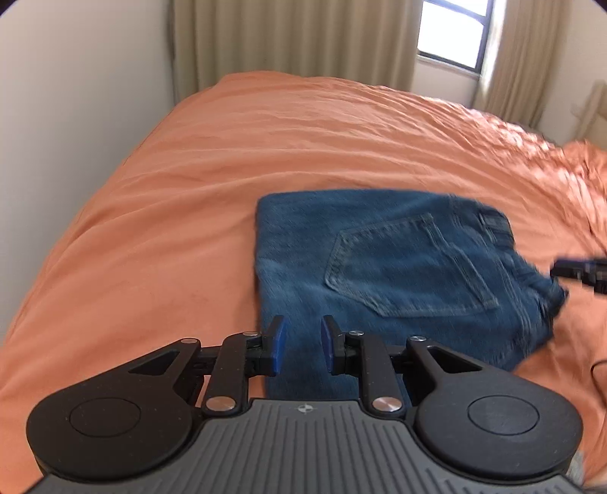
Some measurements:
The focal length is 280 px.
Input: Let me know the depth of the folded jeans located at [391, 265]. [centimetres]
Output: 25.6 centimetres
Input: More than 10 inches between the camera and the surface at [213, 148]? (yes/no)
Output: yes
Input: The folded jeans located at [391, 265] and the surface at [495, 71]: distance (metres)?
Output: 1.851 metres
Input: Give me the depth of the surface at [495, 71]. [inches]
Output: 46.2 inches
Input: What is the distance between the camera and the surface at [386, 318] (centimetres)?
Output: 21.3 centimetres
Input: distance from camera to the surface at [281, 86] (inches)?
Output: 28.1 inches
